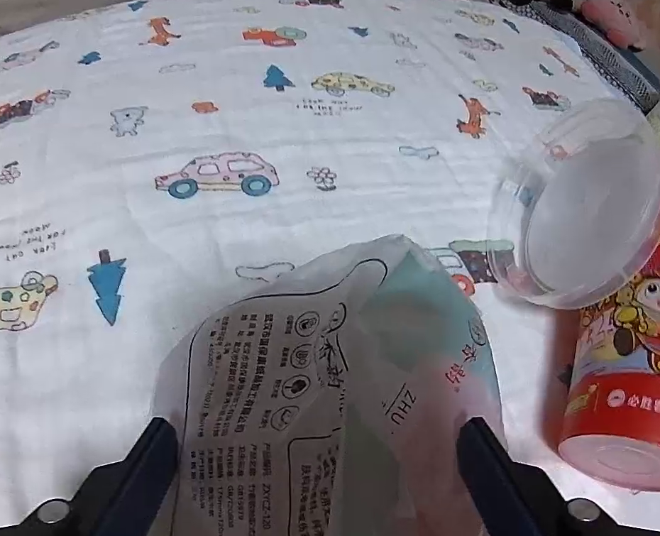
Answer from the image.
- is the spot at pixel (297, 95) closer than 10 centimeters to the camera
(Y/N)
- N
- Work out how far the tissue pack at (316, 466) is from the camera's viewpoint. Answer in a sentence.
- Looking through the camera, the tissue pack at (316, 466) is about 8.4 centimeters away.
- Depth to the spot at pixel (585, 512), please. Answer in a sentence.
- The image puts the spot at pixel (585, 512) at a depth of 6.3 centimeters.
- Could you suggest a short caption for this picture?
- Gripper reaching for a plastic-wrapped pack
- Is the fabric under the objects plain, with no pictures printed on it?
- No, it is printed with little cars, trees and animals.
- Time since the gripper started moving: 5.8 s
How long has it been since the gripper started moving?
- It has been 5.8 s since the gripper started moving.
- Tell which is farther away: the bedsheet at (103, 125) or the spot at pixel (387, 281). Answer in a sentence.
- As for the bedsheet at (103, 125) and the spot at pixel (387, 281), the farther away is the bedsheet at (103, 125).
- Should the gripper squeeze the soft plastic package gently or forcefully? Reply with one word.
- Gently
